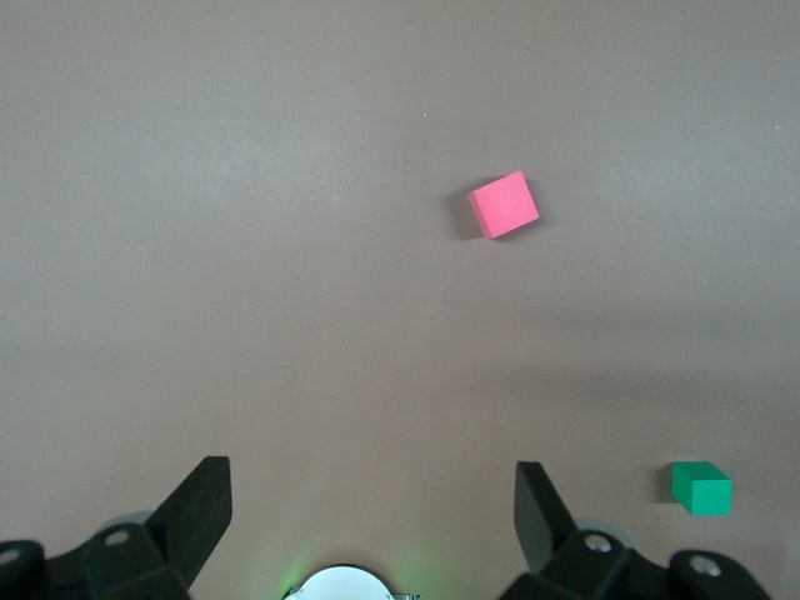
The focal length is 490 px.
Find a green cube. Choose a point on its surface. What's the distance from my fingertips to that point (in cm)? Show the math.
Where the fingertips would meet: at (373, 488), depth ≈ 16.4 cm
Green cube: at (701, 486), depth ≈ 61.6 cm
Forward = object depth − fingertip depth = 61.6 − 16.4 = 45.2 cm
Right of the fingertips ≈ 39.2 cm
Down from the fingertips ≈ 17.1 cm
Total distance = √(forward² + right² + down²) = √(45.2² + 39.2² + 17.1²) = 62.2 cm
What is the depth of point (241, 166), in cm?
61.7
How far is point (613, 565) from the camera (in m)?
0.097
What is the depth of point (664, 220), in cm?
61.3
